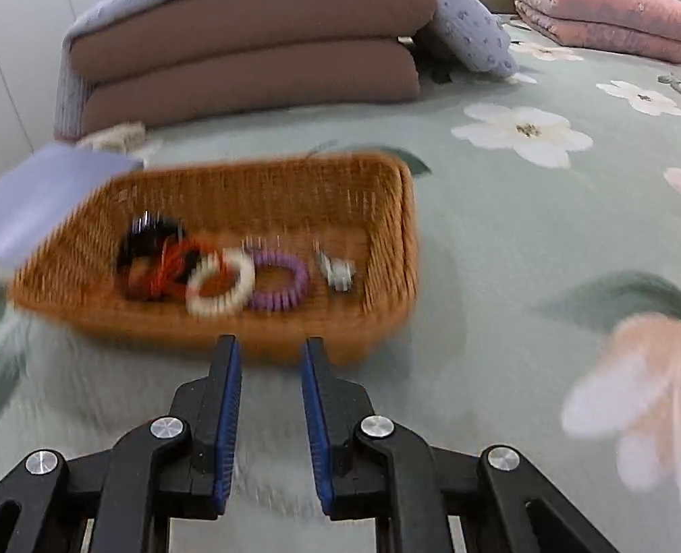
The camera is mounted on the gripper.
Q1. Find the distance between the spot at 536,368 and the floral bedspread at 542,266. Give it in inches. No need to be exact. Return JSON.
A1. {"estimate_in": 4}

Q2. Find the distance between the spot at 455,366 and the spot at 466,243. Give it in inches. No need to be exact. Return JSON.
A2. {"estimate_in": 5}

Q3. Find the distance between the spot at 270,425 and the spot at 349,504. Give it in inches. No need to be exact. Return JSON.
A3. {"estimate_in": 6}

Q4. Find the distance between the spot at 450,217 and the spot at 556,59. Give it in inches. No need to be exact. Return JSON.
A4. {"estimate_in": 29}

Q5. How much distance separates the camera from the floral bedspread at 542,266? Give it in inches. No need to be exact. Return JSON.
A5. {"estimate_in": 12}

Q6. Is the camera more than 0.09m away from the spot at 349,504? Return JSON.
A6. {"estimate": false}

